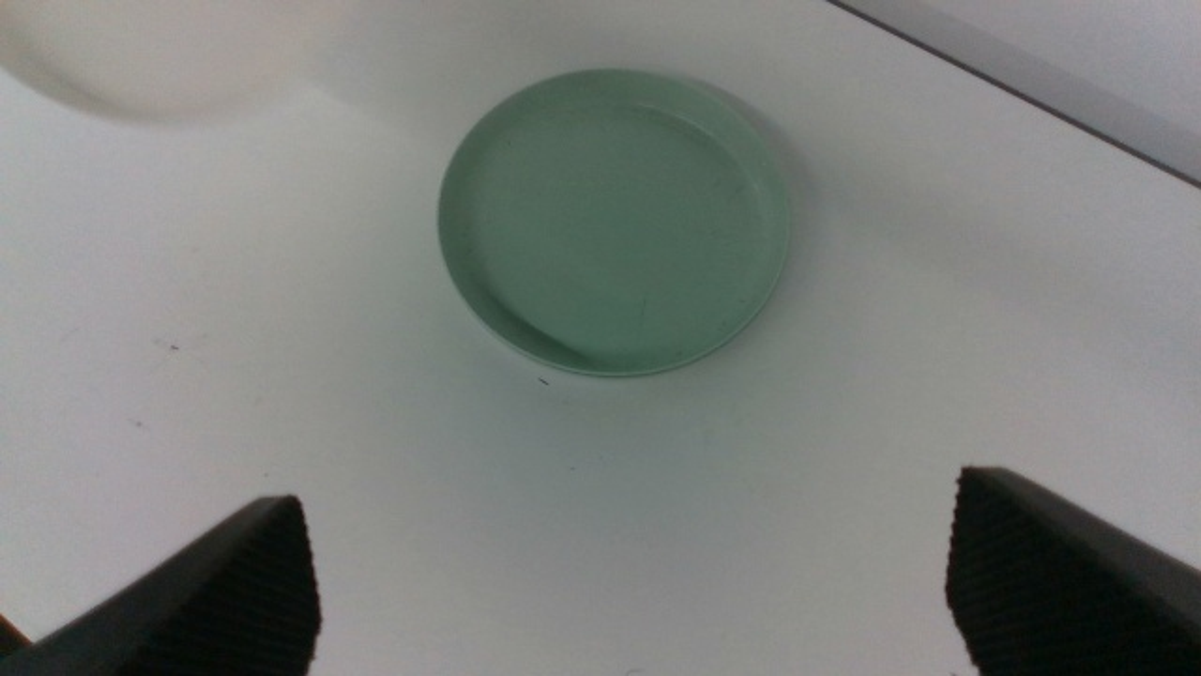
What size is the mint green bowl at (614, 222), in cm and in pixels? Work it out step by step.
True span ≈ 18.9 cm
Edges: (440, 222), (789, 222)
Span in the image = 789 - 440 = 349 px
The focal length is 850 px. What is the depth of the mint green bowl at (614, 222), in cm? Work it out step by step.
Depth = focal length * true span / span in the image = 850 * 18.9 / 349 = 46.0 cm
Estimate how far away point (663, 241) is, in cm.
46.1
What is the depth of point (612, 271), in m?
0.455
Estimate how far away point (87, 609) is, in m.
0.396
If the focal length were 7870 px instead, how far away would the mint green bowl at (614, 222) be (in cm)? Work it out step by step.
Depth = focal length * true span / span in the image = 7870 * 18.9 / 349 = 426.2 cm
